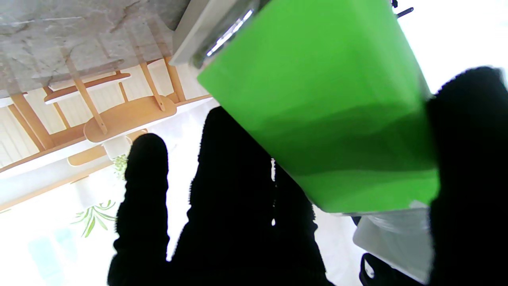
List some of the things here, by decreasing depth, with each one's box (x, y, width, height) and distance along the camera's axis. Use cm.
1. green potted plant: [113, 154, 14, 27]; 42.0 cm
2. wooden chair: [44, 71, 87, 33]; 39.7 cm
3. green potted plant: [72, 200, 44, 38]; 39.6 cm

